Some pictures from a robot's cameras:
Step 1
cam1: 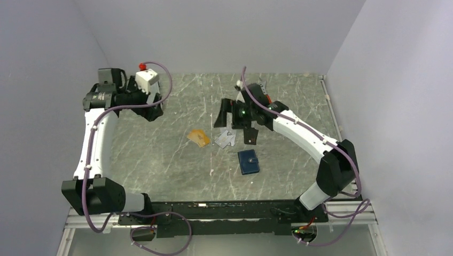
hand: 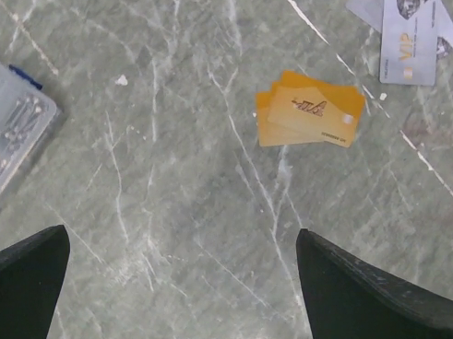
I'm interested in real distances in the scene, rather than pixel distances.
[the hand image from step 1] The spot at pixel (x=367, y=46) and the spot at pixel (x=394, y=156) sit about 11 cm from each other.
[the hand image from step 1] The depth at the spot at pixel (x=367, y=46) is 41 cm.
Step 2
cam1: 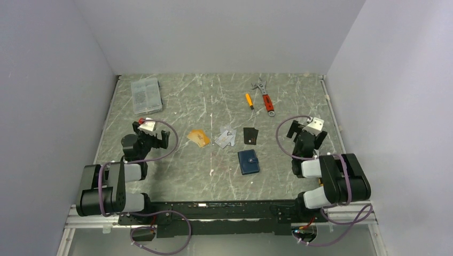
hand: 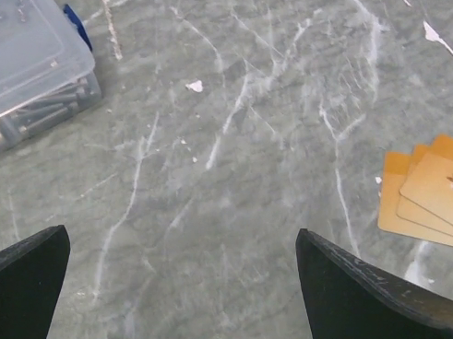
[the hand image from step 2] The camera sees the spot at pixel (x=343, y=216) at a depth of 23 cm.
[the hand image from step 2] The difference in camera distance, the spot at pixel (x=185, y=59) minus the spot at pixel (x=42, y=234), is 17 cm.
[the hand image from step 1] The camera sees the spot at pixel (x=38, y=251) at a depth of 12 cm.
